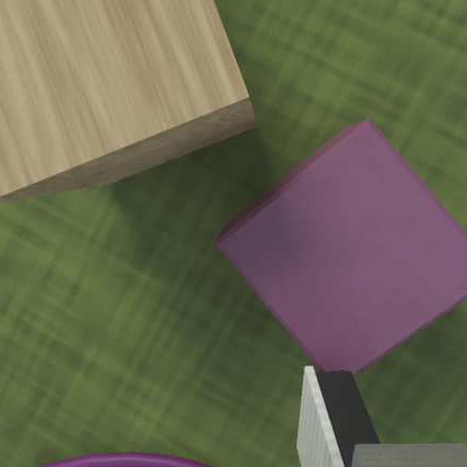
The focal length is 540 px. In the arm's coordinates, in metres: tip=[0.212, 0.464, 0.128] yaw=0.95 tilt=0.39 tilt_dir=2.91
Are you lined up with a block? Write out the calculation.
Block: pixel (354, 251)
Going straight down, the gripper lands at: (182, 332)
Gap right in the picture ~ 0.045 m
Gap up in the picture ~ 0.033 m
Picture right, in the arm's axes = (cos(yaw), sin(yaw)) = (cos(0.95), sin(0.95)) = (0.582, 0.813)
Picture up, in the arm's axes = (-sin(yaw), cos(yaw)) = (-0.813, 0.582)
Move = gap right * picture right + gap up * picture up = 0.045 * (0.582, 0.813) + 0.033 * (-0.813, 0.582) = (-0.001, 0.056) m
Goal = tip + move = (0.212, 0.464) + (-0.001, 0.056) = (0.211, 0.520) m
Length of the move = sqrt((-0.001)**2 + 0.056**2) = 0.056 m
Lined up (within 0.02 m)? 0.056 >= 0.02, so no
